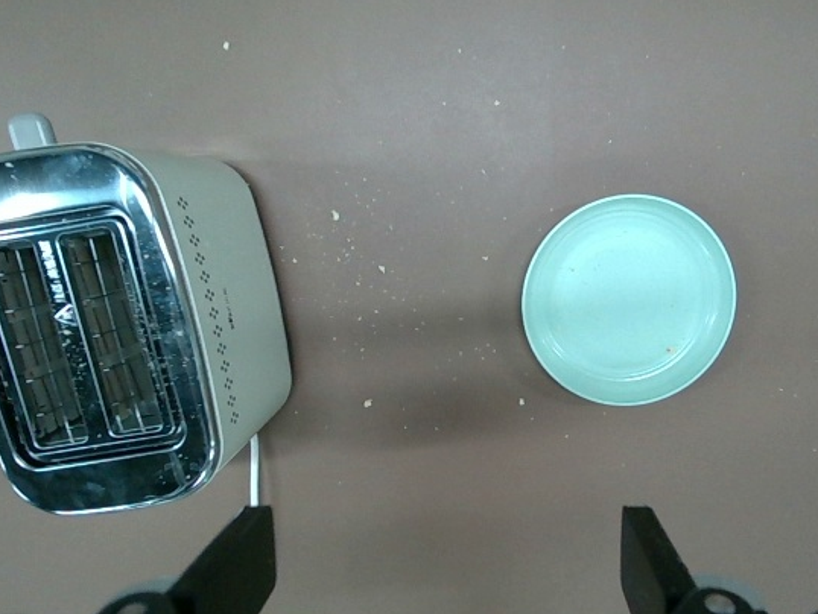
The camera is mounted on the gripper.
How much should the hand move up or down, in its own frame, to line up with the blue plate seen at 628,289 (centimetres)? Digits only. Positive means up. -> 3.3
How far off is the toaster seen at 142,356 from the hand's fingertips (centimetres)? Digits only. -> 34.7
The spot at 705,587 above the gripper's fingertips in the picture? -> no
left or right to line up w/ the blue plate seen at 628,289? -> right
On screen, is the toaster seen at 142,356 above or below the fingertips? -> above
